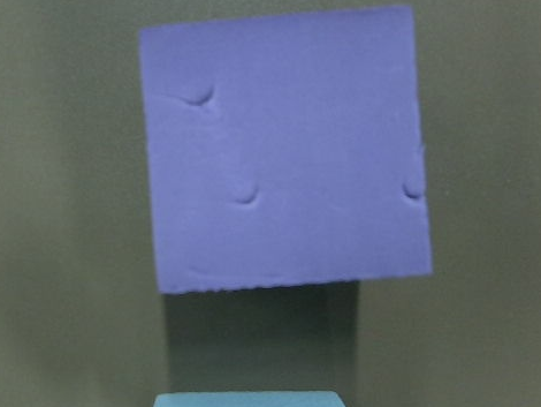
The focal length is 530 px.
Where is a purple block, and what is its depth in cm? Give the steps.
Location: (288, 152)
Opposite edges: (149, 160), (420, 140)
Apparent size = √((420 - 149)² + (160 - 140)²) = 272 px
Real size ≈ 6.1 cm
Depth = focal length × real size / apparent size = 530 × 6.1 / 272 = 11.9 cm
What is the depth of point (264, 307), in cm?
18.6
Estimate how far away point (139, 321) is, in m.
0.187
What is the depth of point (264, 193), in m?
0.121
